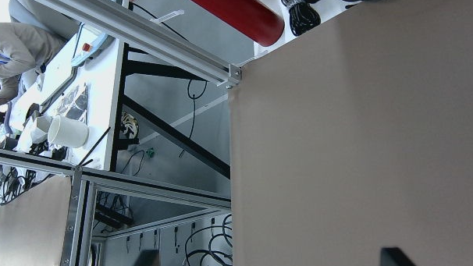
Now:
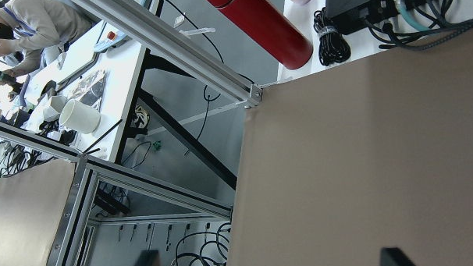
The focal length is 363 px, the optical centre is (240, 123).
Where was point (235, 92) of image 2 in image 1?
[214, 73]
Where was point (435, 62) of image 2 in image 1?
[399, 9]
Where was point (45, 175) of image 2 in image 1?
[43, 195]
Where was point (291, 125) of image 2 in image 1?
[274, 97]
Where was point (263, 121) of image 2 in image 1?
[247, 99]
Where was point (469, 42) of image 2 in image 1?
out of view
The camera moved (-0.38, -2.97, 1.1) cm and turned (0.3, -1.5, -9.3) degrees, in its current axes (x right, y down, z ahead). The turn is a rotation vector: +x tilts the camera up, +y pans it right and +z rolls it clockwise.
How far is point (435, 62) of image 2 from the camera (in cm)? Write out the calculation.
Same point in image 1: (399, 9)
Lens distortion: small
Without the rotation = (399, 9) rotated by (-0.3, 1.5, 9.3) degrees = (427, 38)
Parallax in y = 38 - 62 = -24 px
Pixels from centre = 38 - 123 = -85 px
Depth = (focal length * move down - pixels from centre * move ahead) / parallax = (363 * (-2.97) - (-85) * 1.1) / (-24) = (-1078.11 - (-93.5)) / (-24) = -984.61 / (-24) = 41.0 cm
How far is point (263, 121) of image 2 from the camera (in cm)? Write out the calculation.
Same point in image 1: (247, 99)
Lens distortion: small
Without the rotation = (247, 99) rotated by (-0.3, 1.5, 9.3) degrees = (260, 103)
Parallax in y = 103 - 121 = -18 px
Pixels from centre = 103 - 123 = -20 px
Depth = (focal length * move down - pixels from centre * move ahead) / parallax = (363 * (-2.97) - (-20) * 1.1) / (-18) = (-1078.11 - (-22)) / (-18) = -1056.11 / (-18) = 58.7 cm
